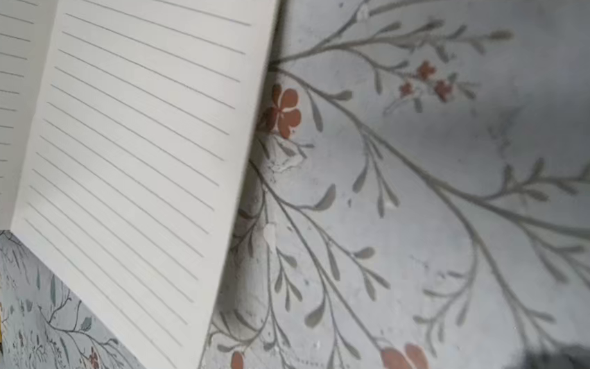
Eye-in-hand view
### what is distance of the spot at pixel (x=120, y=248) to the camera
Roughly is fine.
The camera is 195 mm from the spot at pixel (x=120, y=248).

### the spot at pixel (x=47, y=290) further than 200 mm from cam
yes

### Is the gap between the camera and the spot at pixel (x=20, y=275) smaller than 800 mm?
yes

### how much deeper in the frame is the spot at pixel (x=311, y=238) than the spot at pixel (x=559, y=296)
Roughly is fine.
The gap is 47 mm.

### distance camera the spot at pixel (x=32, y=335)
Roughly is fine.
450 mm from the camera.

### What's the depth of the spot at pixel (x=573, y=213) in this frame? Roughly is fine.
88 mm or so.

